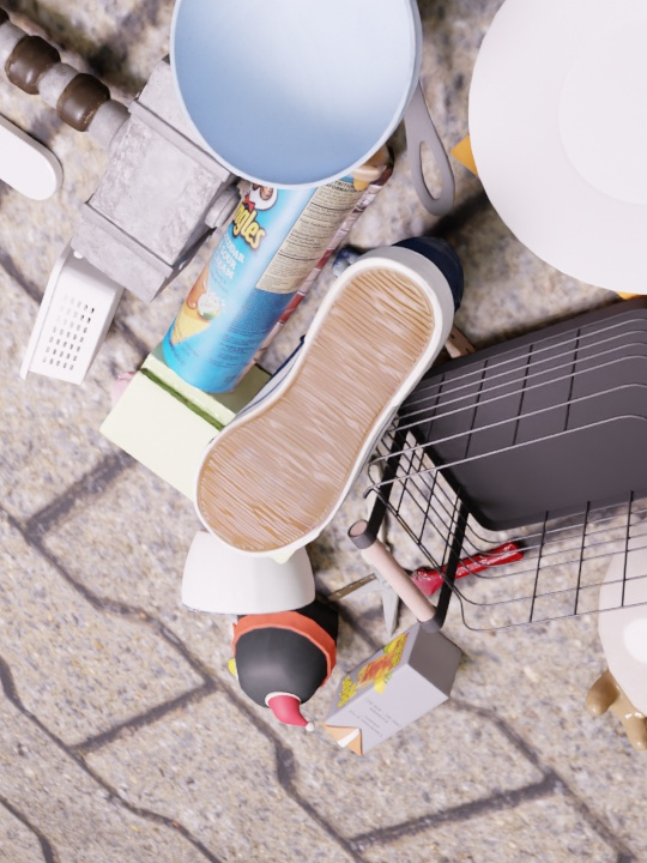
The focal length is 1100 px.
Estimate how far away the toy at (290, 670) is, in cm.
99.3
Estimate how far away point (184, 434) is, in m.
0.837
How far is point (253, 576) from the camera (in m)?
0.920
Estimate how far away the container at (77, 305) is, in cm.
88.3
